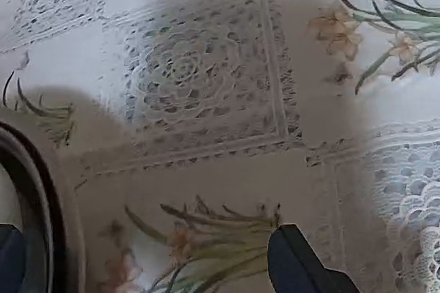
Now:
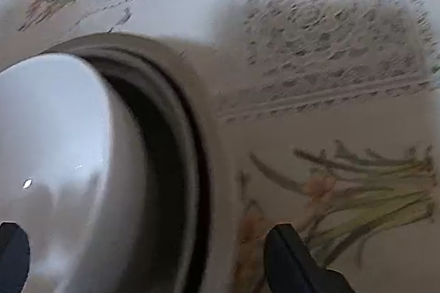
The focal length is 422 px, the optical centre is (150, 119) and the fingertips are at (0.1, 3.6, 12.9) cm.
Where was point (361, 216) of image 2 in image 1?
[215, 266]
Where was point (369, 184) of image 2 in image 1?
[223, 237]
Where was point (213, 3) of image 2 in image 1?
[100, 53]
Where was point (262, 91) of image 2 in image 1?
[135, 147]
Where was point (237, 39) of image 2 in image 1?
[118, 92]
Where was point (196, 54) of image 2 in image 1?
[82, 107]
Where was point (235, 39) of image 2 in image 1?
[116, 92]
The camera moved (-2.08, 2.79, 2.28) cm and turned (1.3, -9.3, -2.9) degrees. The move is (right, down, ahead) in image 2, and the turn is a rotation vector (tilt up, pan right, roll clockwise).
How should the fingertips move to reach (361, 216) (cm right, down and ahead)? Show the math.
Same point in image 1: (215, 266)
Lens distortion: too large to triangulate
Estimated depth ≈ 11.5 cm
Right of the camera ≈ 6.5 cm
Down from the camera ≈ 3.0 cm
Offset = (right, down, depth) − fingertips = (6.5, 3.0, 11.5) − (0.1, 3.6, 12.9) = (6.4, -0.6, -1.4) cm
Between the fingers? no
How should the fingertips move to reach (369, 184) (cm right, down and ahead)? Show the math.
Same point in image 1: (223, 237)
Lens distortion: too large to triangulate
Estimated depth ≈ 11.9 cm
Right of the camera ≈ 6.9 cm
Down from the camera ≈ 2.1 cm
Offset = (right, down, depth) − fingertips = (6.9, 2.1, 11.9) − (0.1, 3.6, 12.9) = (6.8, -1.5, -1.0) cm
Between the fingers? no
